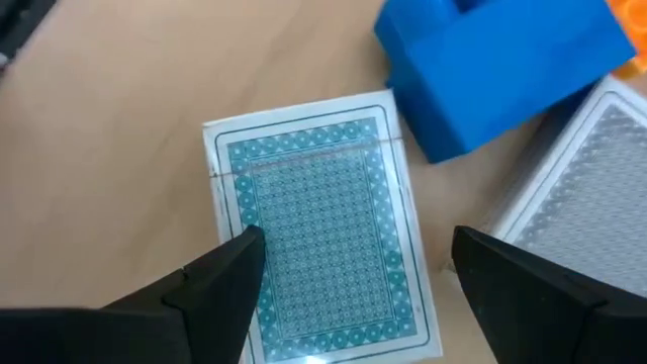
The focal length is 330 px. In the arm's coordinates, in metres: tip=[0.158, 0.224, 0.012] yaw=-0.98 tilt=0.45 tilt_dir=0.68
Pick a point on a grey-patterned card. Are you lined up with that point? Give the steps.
Grey-patterned card: at (580, 192)
Spot straight below the gripper: (357, 240)
Gap right in the image ≈ 0.082 m
Gap up in the image ≈ 0.017 m
Image right, in the arm's axes = (cos(yaw), sin(yaw)) = (cos(-0.98), sin(-0.98)) = (0.557, -0.830)
Image up, in the arm's axes = (-sin(yaw), cos(yaw)) = (0.830, 0.557)
Move = gap right * image right + gap up * image up = 0.082 * (0.557, -0.830) + 0.017 * (0.830, 0.557) = (0.060, -0.059) m
New position = tip + move = (0.158, 0.224) + (0.060, -0.059) = (0.218, 0.165) m
Length of the move = sqrt(0.060^2 + (-0.059)^2) = 0.084 m
Lined up (within 0.02 m)? 0.084 >= 0.02, so no
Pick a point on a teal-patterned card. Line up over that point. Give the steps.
Teal-patterned card: at (324, 233)
Spot straight below the gripper: (357, 240)
Gap right in the image ≈ -0.011 m
Gap up in the image ≈ 0.003 m
Image right, in the arm's axes = (cos(yaw), sin(yaw)) = (cos(-0.98), sin(-0.98)) = (0.557, -0.830)
Image up, in the arm's axes = (-sin(yaw), cos(yaw)) = (0.830, 0.557)
Move = gap right * image right + gap up * image up = -0.011 * (0.557, -0.830) + 0.003 * (0.830, 0.557) = (-0.004, 0.011) m
New position = tip + move = (0.158, 0.224) + (-0.004, 0.011) = (0.154, 0.235) m
Length of the move = sqrt((-0.004)^2 + 0.011^2) = 0.012 m
Lined up before the move (within 0.02 m)? 0.012 < 0.02, so yes
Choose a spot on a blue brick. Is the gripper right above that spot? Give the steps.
Blue brick: at (496, 61)
Spot straight below the gripper: (357, 240)
Gap right in the image ≈ 0.042 m
Gap up in the image ≈ 0.056 m
Image right, in the arm's axes = (cos(yaw), sin(yaw)) = (cos(-0.98), sin(-0.98)) = (0.557, -0.830)
Image up, in the arm's axes = (-sin(yaw), cos(yaw)) = (0.830, 0.557)
Move = gap right * image right + gap up * image up = 0.042 * (0.557, -0.830) + 0.056 * (0.830, 0.557) = (0.070, -0.004) m
New position = tip + move = (0.158, 0.224) + (0.070, -0.004) = (0.228, 0.220) m
Length of the move = sqrt(0.070^2 + (-0.004)^2) = 0.070 m
Lined up (within 0.02 m)? 0.070 >= 0.02, so no
